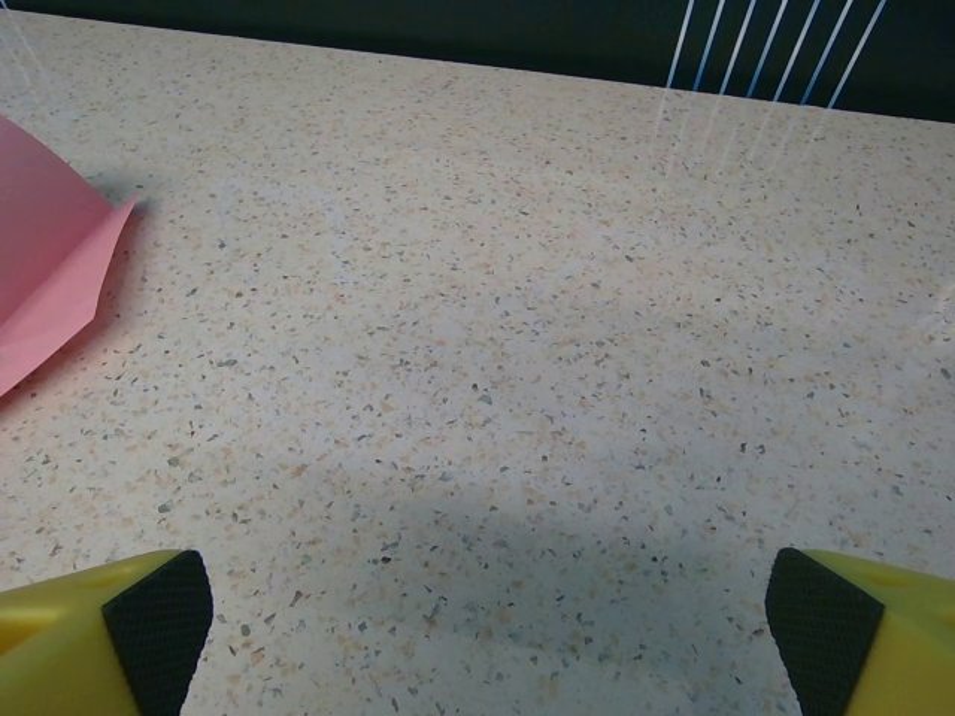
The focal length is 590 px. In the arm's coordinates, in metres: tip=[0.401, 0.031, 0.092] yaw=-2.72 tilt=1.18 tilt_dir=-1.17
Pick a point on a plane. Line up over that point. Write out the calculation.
Plane: pixel (45, 284)
Going straight down, the gripper lands at: (473, 698)
Gap right in the picture ≈ -0.180 m
Gap up in the picture ≈ 0.149 m
Picture right, in the arm's axes = (cos(yaw), sin(yaw)) = (cos(-2.72), sin(-2.72)) = (-0.912, -0.409)
Picture up, in the arm's axes = (-sin(yaw), cos(yaw)) = (0.409, -0.912)
Move = gap right × picture right + gap up × picture up = -0.180 × (-0.912, -0.409) + 0.149 × (0.409, -0.912) = (0.225, -0.062) m
Goal = tip + move = (0.401, 0.031) + (0.225, -0.062) = (0.626, -0.031) m
Distance to move = √(0.225² + (-0.062)²) = 0.233 m
Lined up before the move (within 0.02 m)? 0.233 ≥ 0.02, so no
